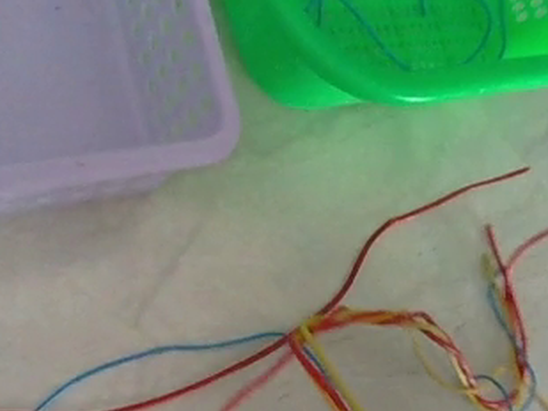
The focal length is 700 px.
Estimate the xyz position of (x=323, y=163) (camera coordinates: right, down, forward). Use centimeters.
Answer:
(2.7, -2.2, 38.6)

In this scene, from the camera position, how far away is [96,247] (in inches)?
12.54

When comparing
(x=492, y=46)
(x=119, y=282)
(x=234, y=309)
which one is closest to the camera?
(x=119, y=282)

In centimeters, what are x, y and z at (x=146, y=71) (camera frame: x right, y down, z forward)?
(-6.0, -6.3, 33.1)

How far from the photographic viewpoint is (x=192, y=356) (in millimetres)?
323

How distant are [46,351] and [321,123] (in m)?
0.193

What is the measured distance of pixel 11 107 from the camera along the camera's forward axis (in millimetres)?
319

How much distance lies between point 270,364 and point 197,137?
0.120 meters

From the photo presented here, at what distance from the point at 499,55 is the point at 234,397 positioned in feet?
0.936

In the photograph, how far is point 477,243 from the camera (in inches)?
16.45

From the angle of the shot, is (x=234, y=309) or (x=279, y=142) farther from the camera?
(x=279, y=142)

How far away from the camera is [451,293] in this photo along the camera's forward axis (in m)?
0.399

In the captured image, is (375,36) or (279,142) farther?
(375,36)

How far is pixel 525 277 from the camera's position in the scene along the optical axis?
427 mm

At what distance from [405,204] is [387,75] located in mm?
123

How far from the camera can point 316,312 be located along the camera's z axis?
14.09 inches

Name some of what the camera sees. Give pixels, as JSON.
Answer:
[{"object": "loose blue wire", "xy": [422, 2]}]

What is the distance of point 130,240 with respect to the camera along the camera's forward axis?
32.7 cm
